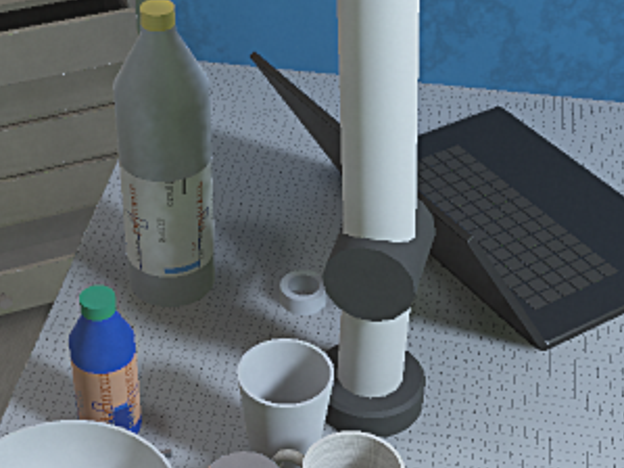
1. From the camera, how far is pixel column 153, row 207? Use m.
About 1.21 meters
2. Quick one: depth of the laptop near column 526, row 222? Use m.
About 1.39 meters
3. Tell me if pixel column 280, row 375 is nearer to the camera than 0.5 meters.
No
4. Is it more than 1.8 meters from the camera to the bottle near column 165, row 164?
No
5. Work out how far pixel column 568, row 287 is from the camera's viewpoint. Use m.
About 1.31 meters
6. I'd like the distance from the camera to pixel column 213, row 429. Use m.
About 1.16 meters
